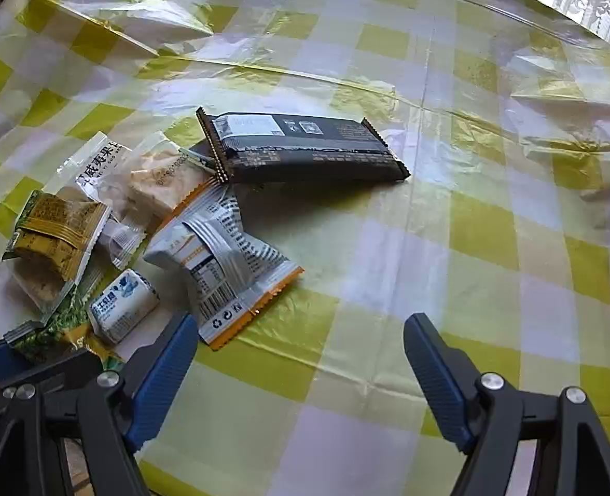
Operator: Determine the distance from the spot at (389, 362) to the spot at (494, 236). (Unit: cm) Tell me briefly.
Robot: I'd say 11.9 cm.
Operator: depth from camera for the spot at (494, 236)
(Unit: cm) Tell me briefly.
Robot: It's about 19.2 cm away.
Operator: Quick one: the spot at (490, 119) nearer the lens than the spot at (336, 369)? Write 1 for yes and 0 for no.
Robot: 0
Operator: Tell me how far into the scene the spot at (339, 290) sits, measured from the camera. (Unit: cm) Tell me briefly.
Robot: Close to 16.3 cm.
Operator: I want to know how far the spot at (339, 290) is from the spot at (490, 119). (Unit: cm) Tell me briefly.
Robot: It comes to 24.5 cm.
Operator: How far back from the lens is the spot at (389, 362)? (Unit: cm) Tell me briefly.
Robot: Roughly 14.3 cm from the viewpoint.
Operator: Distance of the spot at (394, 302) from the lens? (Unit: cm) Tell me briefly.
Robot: The spot at (394, 302) sits about 16.2 cm away.
